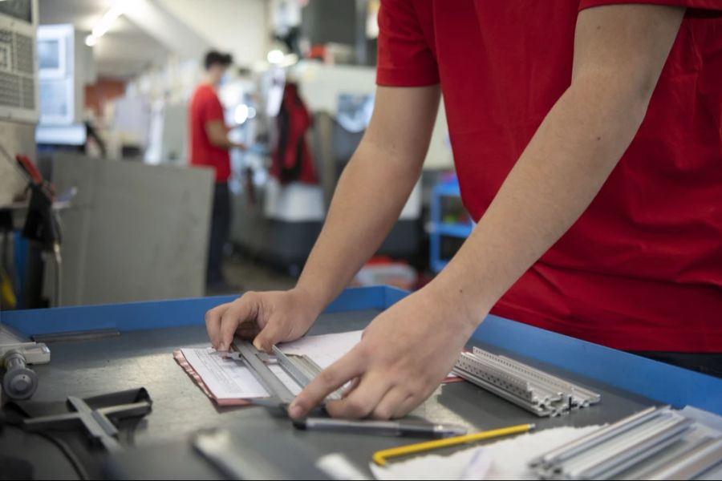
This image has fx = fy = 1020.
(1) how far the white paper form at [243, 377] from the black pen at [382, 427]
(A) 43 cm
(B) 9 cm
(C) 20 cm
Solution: (C)
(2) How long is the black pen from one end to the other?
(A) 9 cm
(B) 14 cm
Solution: (B)
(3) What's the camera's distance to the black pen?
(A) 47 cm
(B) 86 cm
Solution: (B)
